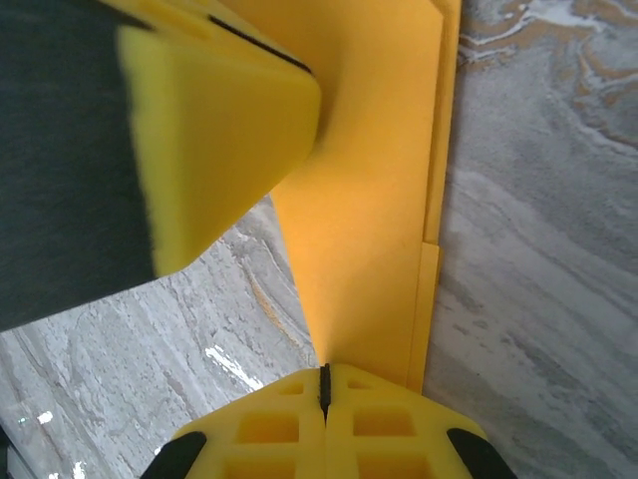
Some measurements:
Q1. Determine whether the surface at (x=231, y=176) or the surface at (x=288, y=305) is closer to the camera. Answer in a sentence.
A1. Between the surface at (x=231, y=176) and the surface at (x=288, y=305), the one more in the foreground is the surface at (x=231, y=176).

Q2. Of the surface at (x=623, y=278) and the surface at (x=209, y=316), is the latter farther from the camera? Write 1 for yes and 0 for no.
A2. 1

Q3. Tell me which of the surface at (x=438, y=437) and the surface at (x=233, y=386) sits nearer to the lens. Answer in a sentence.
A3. Between the surface at (x=233, y=386) and the surface at (x=438, y=437), the nearer to the camera turns out to be the surface at (x=438, y=437).

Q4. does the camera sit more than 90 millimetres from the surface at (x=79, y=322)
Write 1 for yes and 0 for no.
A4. 1

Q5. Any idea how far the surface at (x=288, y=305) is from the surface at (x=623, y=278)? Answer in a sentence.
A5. The segment joining the surface at (x=288, y=305) and the surface at (x=623, y=278) has a length of 70 millimetres.

